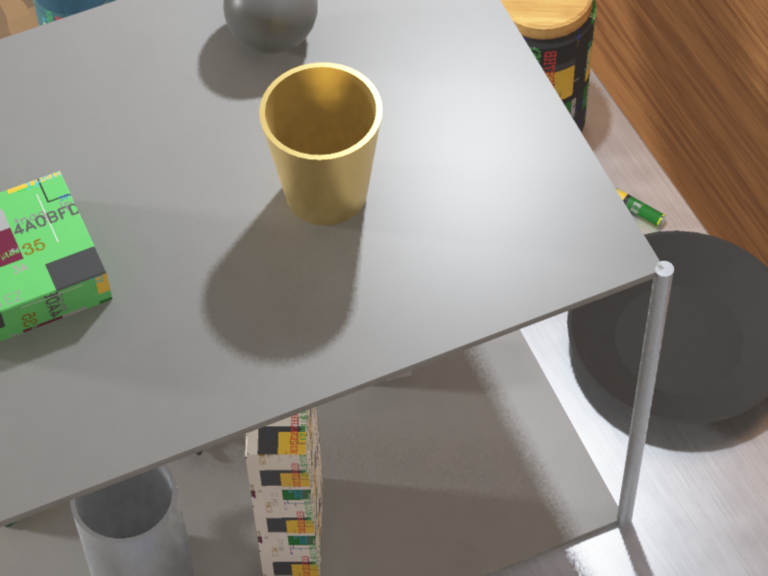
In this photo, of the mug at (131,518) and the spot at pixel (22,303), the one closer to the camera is the spot at pixel (22,303).
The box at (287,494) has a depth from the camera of 133 cm.
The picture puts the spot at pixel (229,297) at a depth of 121 cm.
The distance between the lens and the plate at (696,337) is 155 cm.
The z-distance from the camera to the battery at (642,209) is 160 cm.
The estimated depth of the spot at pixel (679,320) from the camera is 156 cm.
